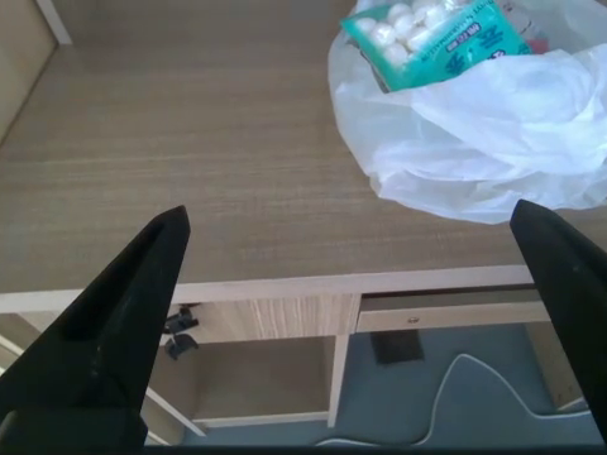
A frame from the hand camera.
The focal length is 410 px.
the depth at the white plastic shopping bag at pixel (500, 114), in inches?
I'd say 8.3 in.
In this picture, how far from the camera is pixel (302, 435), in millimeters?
797 mm.
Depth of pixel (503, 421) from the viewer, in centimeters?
Roughly 80.1 cm from the viewpoint.
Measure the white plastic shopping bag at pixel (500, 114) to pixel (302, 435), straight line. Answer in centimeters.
The distance is about 75.5 cm.
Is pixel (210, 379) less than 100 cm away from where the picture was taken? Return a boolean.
True
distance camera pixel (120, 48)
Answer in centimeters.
Approximately 44.9 cm.
